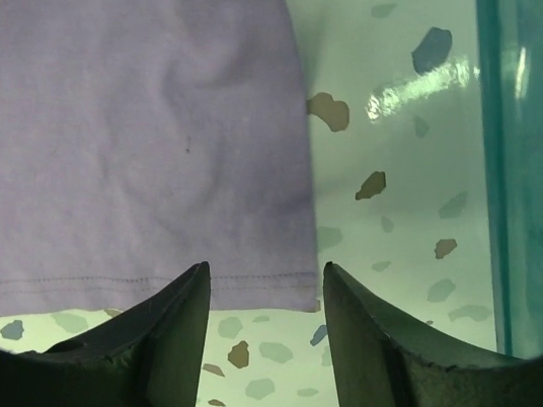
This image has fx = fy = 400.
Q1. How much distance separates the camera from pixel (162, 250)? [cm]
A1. 18.8 centimeters or so.

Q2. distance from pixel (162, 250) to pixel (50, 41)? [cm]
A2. I get 9.6 centimeters.

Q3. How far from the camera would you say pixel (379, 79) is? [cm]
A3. I'd estimate 14.8 centimeters.

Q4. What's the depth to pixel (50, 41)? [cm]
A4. Estimated at 15.2 centimeters.

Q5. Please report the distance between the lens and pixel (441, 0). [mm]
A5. 136 millimeters or so.

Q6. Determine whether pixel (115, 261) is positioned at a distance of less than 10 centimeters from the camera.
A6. Nope

